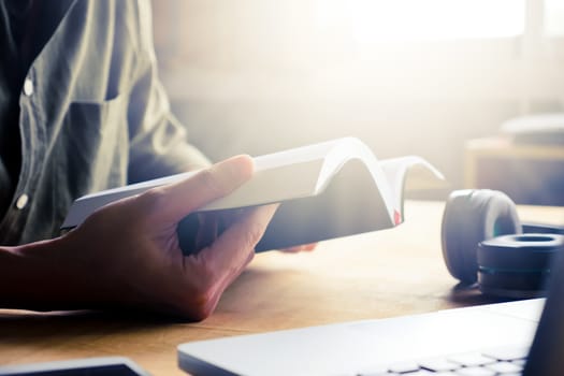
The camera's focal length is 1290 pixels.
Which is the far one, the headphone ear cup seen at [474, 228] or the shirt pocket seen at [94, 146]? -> the shirt pocket
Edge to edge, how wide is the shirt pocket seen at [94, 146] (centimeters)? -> ~10.2 centimeters
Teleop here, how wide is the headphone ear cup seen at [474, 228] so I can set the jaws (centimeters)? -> ~7.0 centimeters
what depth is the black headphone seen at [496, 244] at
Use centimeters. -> ~94.7 centimeters
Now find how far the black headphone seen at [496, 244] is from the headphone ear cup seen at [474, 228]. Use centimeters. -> ~4.1 centimeters
